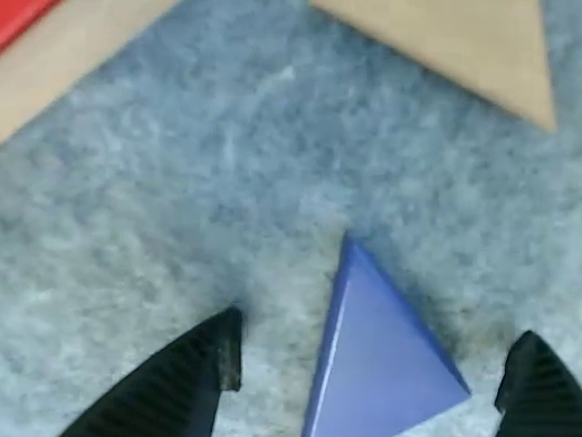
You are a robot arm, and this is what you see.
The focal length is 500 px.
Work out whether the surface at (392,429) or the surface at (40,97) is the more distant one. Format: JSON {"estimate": "surface at (392,429)"}
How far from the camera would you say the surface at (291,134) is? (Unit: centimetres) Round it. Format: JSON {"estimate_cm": 10}
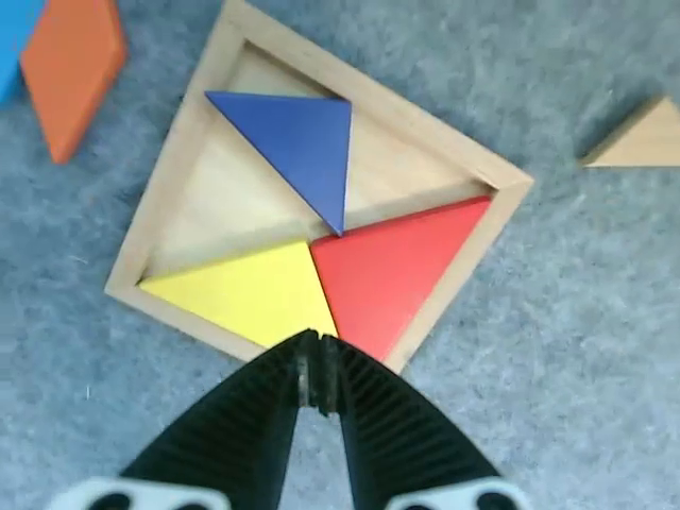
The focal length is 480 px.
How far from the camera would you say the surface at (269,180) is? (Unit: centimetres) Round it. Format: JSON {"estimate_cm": 18}
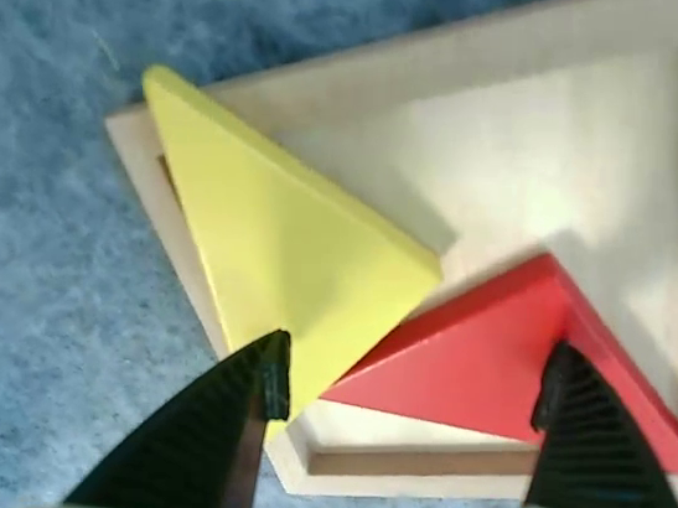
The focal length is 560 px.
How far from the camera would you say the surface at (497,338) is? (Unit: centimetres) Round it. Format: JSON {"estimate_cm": 12}
